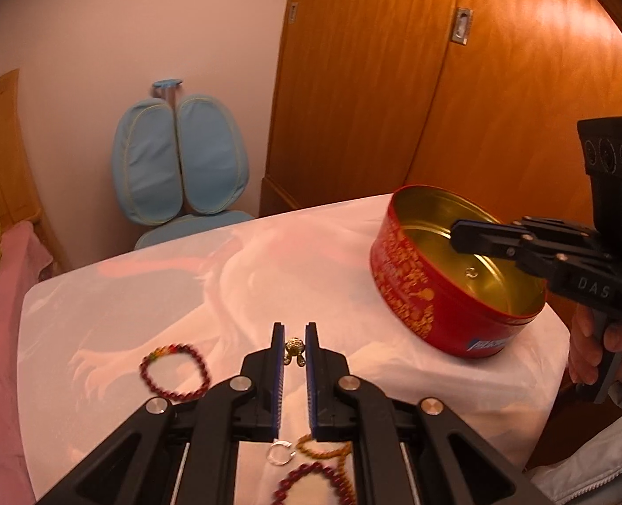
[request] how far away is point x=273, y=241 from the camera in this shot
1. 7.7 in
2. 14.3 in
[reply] 2.
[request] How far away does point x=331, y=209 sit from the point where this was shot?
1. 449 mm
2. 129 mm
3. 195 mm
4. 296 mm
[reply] 1.
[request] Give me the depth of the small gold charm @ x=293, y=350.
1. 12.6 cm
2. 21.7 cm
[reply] 1.
